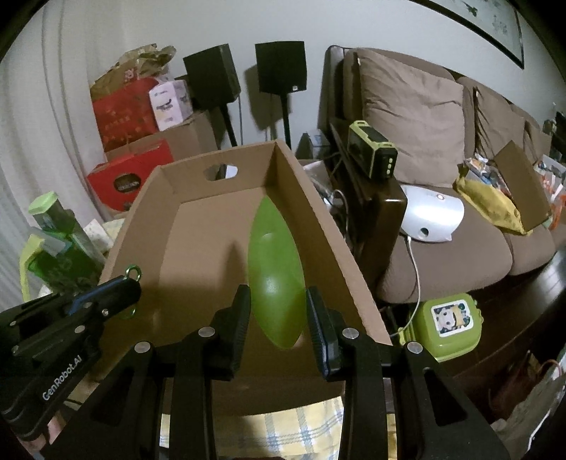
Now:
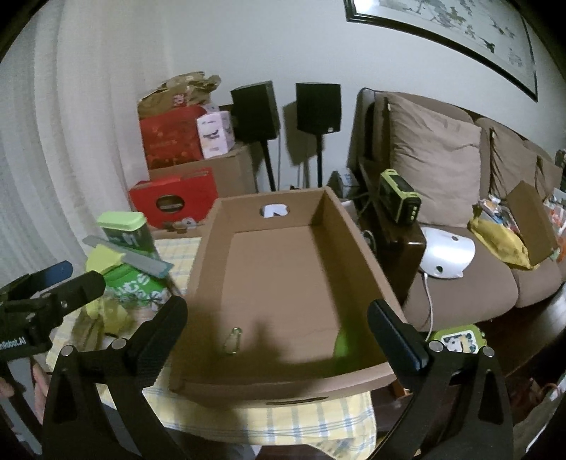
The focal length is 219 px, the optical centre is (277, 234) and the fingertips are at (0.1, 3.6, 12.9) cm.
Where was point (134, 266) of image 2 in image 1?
[51, 251]
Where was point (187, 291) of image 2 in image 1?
[102, 273]
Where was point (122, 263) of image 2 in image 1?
[42, 249]
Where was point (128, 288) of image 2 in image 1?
[53, 276]
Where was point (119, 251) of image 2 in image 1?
[41, 237]
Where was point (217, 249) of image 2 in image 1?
[152, 223]
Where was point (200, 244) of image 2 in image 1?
[126, 219]
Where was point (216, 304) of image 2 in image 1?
[150, 286]
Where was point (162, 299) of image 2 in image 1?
[92, 286]
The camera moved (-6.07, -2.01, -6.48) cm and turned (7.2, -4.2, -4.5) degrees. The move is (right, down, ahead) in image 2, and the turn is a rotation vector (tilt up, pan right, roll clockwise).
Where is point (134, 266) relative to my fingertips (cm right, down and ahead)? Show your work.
In image 1: (51, 251)
Lens distortion: too large to triangulate
Depth by eye ≈ 19.8 cm
Right of the camera ≈ -15.5 cm
Down from the camera ≈ 3.5 cm
Offset = (right, down, depth) − fingertips = (-15.5, 3.5, 19.8) − (0.1, 3.6, 12.9) = (-15.6, -0.1, 6.9) cm
Between the fingers? no
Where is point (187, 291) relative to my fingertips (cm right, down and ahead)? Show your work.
In image 1: (102, 273)
Lens distortion: too large to triangulate
Depth by eye ≈ 24.2 cm
Right of the camera ≈ -10.9 cm
Down from the camera ≈ 6.8 cm
Offset = (right, down, depth) − fingertips = (-10.9, 6.8, 24.2) − (0.1, 3.6, 12.9) = (-11.0, 3.2, 11.3) cm
Between the fingers? no
